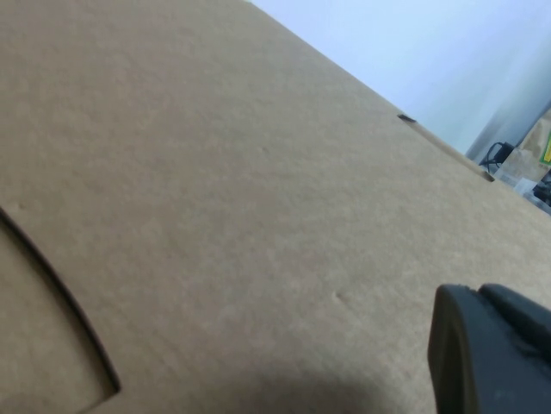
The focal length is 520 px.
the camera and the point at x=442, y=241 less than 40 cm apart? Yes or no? yes
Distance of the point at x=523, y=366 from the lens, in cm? about 8 cm
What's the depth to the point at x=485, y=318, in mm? about 97 mm
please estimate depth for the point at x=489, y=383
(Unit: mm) about 77 mm
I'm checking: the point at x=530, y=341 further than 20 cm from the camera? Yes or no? no
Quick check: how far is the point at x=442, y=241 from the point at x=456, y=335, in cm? about 12 cm
